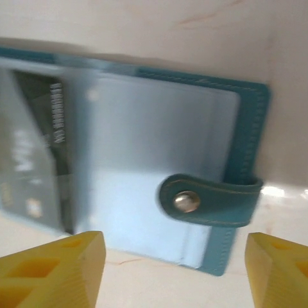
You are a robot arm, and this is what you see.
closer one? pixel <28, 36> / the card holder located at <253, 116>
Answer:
The card holder located at <253, 116> is in front.
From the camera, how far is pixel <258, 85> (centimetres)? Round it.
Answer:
10 centimetres or so.
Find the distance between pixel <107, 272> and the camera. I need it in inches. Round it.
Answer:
7 inches from the camera.
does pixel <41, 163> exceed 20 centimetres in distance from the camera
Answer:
No
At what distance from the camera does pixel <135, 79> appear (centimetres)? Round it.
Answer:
Roughly 12 centimetres from the viewpoint.
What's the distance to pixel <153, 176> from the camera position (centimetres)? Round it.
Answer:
It's 13 centimetres away.
